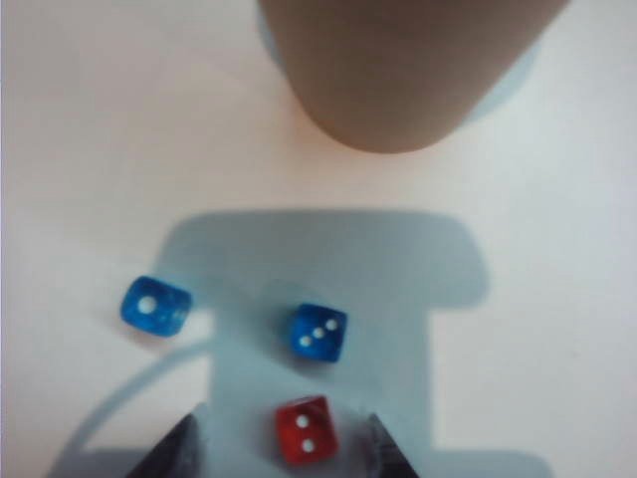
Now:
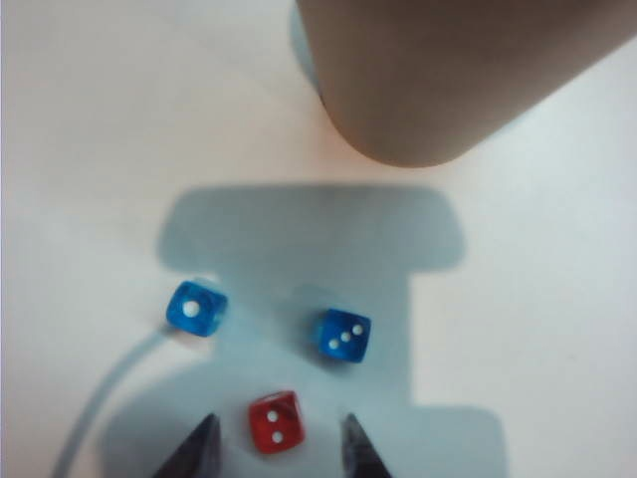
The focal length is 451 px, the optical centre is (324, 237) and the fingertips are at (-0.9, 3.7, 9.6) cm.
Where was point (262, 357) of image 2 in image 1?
[228, 357]
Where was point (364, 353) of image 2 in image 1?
[341, 350]
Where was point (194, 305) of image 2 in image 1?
[151, 301]
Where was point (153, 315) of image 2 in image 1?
[107, 313]
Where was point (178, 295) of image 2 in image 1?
[133, 291]
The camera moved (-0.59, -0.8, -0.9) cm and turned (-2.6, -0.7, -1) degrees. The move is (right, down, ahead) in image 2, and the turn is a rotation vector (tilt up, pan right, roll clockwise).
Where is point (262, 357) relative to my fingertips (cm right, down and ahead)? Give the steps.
In image 1: (228, 357)
Lens distortion: small
Corrected for the turn = (228, 357) rotated by (2.6, 0.7, 1) degrees = (233, 333)
Parallax in x = 233 - 262 = -29 px
Pixels from centre = 233 - 324 = -91 px
Depth = (focal length · move right - pixels from centre · move ahead) / parallax = (451 · (-0.59) - (-91) · (-0.9)) / (-29) = (-266.09 - 81.9) / (-29) = -347.99 / (-29) = 12.0 cm
Right of the camera = (x - centre x) · depth / focal length = (262 - 324) · 12.0 / 451 = -1.6 cm
Down from the camera = (y - centre y) · depth / focal length = (357 - 237) · 12.0 / 451 = 3.2 cm
From the fingertips = (right, down, depth) - fingertips = (-1.6, 3.2, 12.0) - (-0.9, 3.7, 9.6) = (-0.7, -0.5, 2.4) cm
Between the fingers? no
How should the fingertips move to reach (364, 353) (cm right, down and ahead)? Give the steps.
In image 1: (341, 350)
Lens distortion: small
Corrected for the turn = (341, 350) rotated by (2.6, 0.7, 1) degrees = (345, 329)
Parallax in y = 329 - 353 = -24 px
Pixels from centre = 329 - 237 = 92 px
Depth = (focal length · move down - pixels from centre · move ahead) / parallax = (451 · (-0.8) - 92 · (-0.9)) / (-24) = (-360.8 - (-82.8)) / (-24) = -278 / (-24) = 11.6 cm
Right of the camera = (x - centre x) · depth / focal length = (364 - 324) · 11.6 / 451 = 1.0 cm
Down from the camera = (y - centre y) · depth / focal length = (353 - 237) · 11.6 / 451 = 3.0 cm
From the fingertips = (right, down, depth) - fingertips = (1.0, 3.0, 11.6) - (-0.9, 3.7, 9.6) = (1.9, -0.7, 2.0) cm
Between the fingers? no
